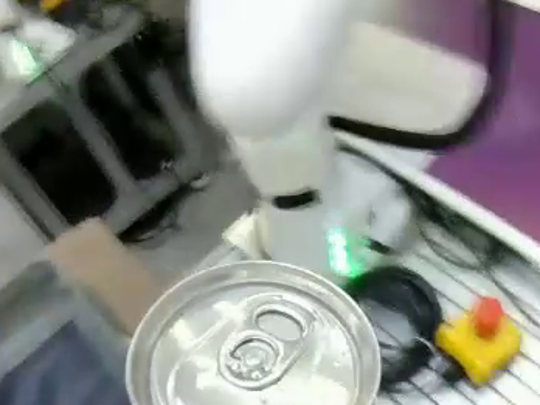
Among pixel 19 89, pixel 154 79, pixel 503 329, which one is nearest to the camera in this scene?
pixel 503 329

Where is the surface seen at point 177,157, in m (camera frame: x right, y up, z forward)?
(-0.340, 0.171, 2.072)

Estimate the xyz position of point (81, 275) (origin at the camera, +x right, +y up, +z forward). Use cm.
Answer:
(-24.6, -9.1, 70.1)

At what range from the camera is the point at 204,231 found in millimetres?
1959

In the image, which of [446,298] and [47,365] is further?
[446,298]

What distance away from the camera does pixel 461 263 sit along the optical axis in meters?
0.724

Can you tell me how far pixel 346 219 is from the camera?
0.711 meters

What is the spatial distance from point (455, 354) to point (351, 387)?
21.19 inches

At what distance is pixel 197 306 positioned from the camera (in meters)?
0.131

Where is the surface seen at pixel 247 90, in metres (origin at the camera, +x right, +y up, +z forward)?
(-0.019, 0.099, 0.490)

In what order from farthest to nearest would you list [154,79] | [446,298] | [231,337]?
1. [154,79]
2. [446,298]
3. [231,337]

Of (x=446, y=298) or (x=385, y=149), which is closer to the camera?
(x=446, y=298)

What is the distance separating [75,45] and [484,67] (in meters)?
1.134

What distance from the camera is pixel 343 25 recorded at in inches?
19.38

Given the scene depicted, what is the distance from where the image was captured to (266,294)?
0.133m

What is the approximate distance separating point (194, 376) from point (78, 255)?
65.6 centimetres

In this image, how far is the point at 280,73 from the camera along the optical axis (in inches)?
19.16

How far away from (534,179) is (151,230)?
5.124ft

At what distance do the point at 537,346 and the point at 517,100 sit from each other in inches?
14.08

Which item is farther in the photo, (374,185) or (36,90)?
(36,90)

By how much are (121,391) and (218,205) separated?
4.870ft

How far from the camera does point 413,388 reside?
625 mm

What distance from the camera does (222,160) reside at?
219.0cm
